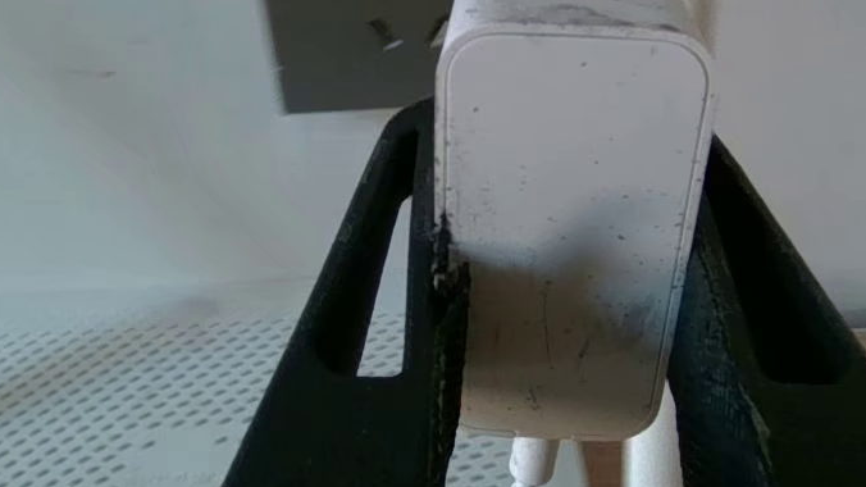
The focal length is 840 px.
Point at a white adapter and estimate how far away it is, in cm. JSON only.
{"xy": [574, 91], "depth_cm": 8.8}
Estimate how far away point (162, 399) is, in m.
0.23
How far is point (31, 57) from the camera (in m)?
0.22
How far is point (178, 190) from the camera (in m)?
0.24
